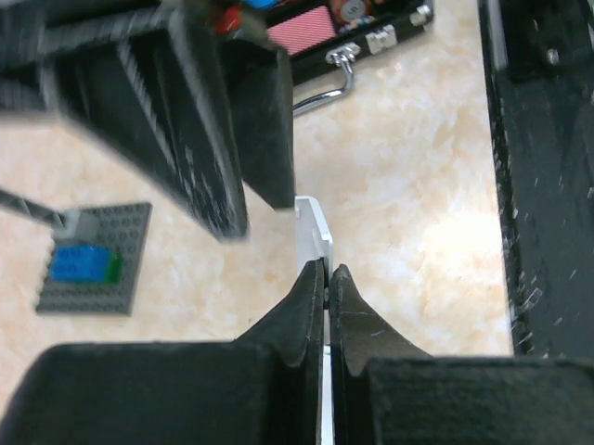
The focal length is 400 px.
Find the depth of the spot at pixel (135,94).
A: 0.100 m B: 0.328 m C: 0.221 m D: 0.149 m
D
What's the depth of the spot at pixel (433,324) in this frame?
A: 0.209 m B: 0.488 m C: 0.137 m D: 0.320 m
D
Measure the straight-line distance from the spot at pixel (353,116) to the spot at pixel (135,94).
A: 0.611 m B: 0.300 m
B
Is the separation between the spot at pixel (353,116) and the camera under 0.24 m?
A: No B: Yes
A
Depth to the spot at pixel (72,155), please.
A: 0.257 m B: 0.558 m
B
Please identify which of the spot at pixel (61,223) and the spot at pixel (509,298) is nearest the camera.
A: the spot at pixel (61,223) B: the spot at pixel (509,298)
B
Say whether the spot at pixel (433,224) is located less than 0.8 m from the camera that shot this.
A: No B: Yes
B
